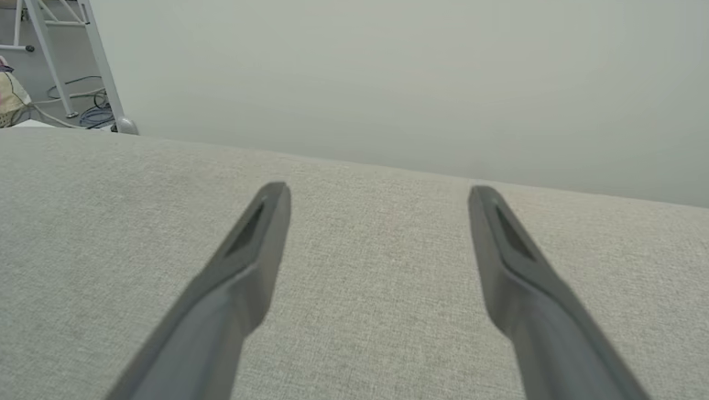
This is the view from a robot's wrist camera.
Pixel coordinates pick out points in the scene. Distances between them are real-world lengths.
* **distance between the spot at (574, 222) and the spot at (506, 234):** 34.5 centimetres
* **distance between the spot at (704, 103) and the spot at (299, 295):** 54.7 centimetres
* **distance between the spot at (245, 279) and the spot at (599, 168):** 65.0 centimetres
